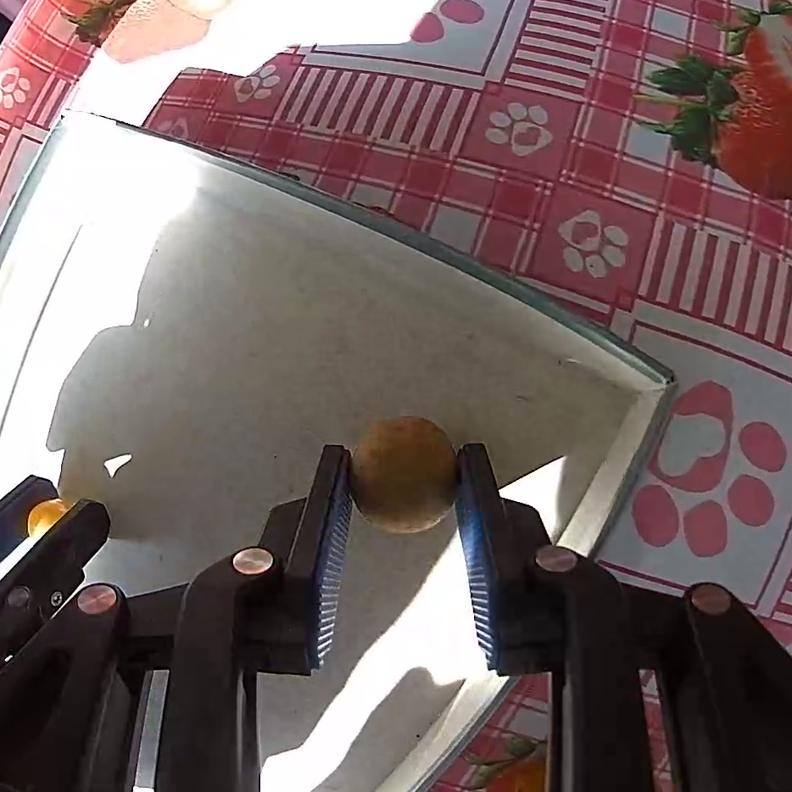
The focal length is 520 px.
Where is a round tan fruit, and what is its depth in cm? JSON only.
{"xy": [403, 487], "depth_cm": 10.9}
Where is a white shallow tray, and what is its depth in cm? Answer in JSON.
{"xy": [655, 385], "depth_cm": 9.3}
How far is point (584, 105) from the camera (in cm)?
13.8
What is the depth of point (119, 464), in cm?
15.4
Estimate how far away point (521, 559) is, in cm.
7.9
